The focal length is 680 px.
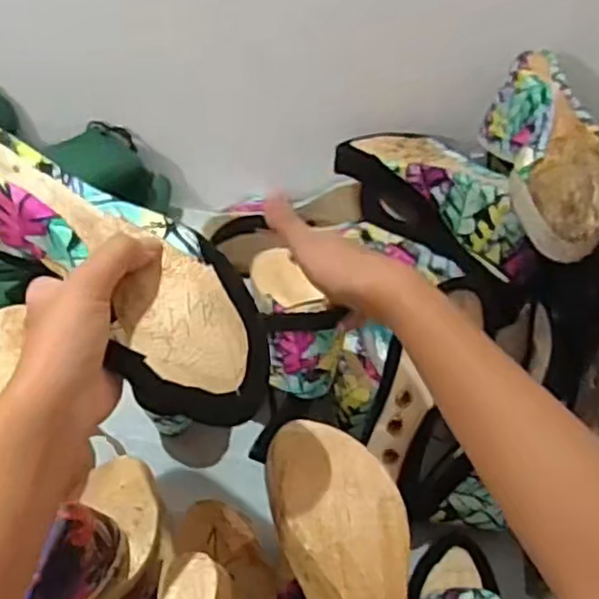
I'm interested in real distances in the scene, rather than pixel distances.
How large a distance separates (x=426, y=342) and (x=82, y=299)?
203mm

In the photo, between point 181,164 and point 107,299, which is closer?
point 107,299

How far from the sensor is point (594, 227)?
54.9 centimetres

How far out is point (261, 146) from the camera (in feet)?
2.863

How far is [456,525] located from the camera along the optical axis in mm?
605

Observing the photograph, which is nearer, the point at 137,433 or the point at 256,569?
the point at 256,569

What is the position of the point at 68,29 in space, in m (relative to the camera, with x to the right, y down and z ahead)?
(-0.268, -0.300, 0.819)

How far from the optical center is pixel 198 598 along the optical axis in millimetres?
372

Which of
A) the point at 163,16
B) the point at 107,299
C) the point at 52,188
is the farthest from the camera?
the point at 163,16

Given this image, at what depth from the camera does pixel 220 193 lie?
892 millimetres

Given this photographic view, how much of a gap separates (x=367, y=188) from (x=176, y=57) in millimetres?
299

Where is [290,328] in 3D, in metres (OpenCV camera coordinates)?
(-0.010, 0.028, 0.577)

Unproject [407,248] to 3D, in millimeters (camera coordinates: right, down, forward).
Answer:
(97, -42, 661)

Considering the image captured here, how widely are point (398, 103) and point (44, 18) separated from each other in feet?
1.340

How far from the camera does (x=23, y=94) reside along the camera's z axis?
32.57 inches

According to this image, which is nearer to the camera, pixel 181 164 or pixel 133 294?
pixel 133 294

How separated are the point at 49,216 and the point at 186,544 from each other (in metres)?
0.255

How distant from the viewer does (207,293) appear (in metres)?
0.367

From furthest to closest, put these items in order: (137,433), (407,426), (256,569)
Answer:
(137,433), (407,426), (256,569)

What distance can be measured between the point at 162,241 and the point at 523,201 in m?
0.323

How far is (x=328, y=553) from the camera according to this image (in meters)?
0.390

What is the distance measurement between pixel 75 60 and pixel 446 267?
50.9 centimetres

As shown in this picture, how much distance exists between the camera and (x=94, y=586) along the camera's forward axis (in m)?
0.419
